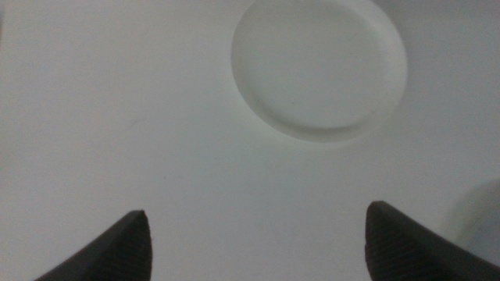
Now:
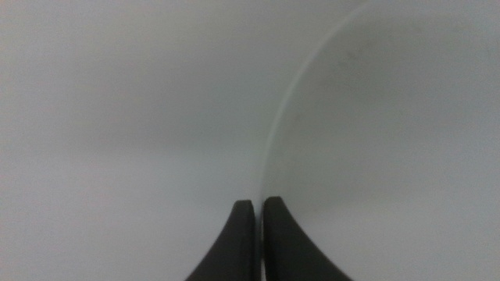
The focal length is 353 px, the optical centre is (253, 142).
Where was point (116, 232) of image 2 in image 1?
[193, 89]
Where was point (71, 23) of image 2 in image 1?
[179, 21]
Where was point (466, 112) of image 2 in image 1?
[328, 46]
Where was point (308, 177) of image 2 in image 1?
[264, 71]
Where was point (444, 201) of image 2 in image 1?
[320, 80]
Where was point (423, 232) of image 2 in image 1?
[311, 92]
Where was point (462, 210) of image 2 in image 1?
[327, 84]
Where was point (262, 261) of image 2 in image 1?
on the gripper
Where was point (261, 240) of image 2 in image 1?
on the gripper
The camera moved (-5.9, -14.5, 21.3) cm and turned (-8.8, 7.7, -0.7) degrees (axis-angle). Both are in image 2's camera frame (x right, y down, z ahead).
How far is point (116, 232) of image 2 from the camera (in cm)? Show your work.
Same point in image 1: (193, 89)
Lens distortion: small
Without the rotation = (193, 89) rotated by (8.8, -7.7, 0.7) degrees = (140, 28)
Disparity in y = 28 - 232 = -204 px
Pixels from centre = 28 - 142 = -114 px
Depth = (focal length × move down - pixels from centre × move ahead) / disparity = (353 × (-14.5) - (-114) × 21.3) / (-204) = (-5118.5 - (-2428.2)) / (-204) = -2690.3 / (-204) = 13.2 cm
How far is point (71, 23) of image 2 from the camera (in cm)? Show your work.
Same point in image 1: (179, 21)
Lens distortion: small
Without the rotation = (179, 21) rotated by (8.8, -7.7, 0.7) degrees = (122, -51)
Disparity in y = -51 - 23 = -74 px
Pixels from centre = -51 - 142 = -193 px
Depth = (focal length × move down - pixels from centre × move ahead) / disparity = (353 × (-14.5) - (-193) × 21.3) / (-74) = (-5118.5 - (-4110.9)) / (-74) = -1007.6 / (-74) = 13.6 cm
